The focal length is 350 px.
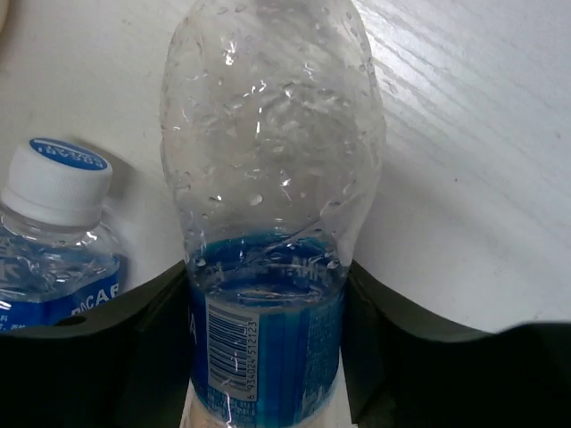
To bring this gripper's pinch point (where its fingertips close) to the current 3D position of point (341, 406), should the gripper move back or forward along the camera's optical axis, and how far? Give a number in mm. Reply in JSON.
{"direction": "forward", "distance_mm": 30}

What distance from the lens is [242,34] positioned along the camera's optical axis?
0.378 ft

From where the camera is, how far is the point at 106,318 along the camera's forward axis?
76 mm

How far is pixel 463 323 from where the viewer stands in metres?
0.16

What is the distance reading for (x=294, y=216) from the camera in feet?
0.35

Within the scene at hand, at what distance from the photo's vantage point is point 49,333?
5.8 centimetres

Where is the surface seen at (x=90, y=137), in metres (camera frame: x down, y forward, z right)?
(-0.034, 0.145, -0.082)

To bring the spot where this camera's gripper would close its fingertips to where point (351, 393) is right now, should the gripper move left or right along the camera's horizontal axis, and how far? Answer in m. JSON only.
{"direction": "right", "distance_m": 0.026}

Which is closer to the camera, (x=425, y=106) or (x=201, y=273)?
(x=201, y=273)

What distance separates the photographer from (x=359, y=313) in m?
0.10

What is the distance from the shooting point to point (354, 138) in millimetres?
122

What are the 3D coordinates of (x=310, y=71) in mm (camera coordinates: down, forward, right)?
(-49, 116, 8)

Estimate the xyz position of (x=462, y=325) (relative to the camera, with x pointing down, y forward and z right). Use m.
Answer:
(0.023, 0.074, 0.038)

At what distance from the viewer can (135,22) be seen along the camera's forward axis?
129mm

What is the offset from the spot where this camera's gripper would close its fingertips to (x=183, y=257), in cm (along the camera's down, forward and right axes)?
(0.1, 1.0, -4.1)

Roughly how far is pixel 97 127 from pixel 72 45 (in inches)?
1.24

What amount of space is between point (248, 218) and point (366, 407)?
5.9 cm

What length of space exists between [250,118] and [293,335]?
0.230 ft

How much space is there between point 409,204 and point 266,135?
6.6 cm

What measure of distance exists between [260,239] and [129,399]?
0.161 ft

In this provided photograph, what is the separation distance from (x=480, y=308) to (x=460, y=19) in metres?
0.12

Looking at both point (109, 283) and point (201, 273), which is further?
point (109, 283)

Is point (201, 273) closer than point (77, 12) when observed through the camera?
Yes

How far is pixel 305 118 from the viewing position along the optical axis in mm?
116

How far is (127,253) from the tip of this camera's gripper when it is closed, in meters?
0.07
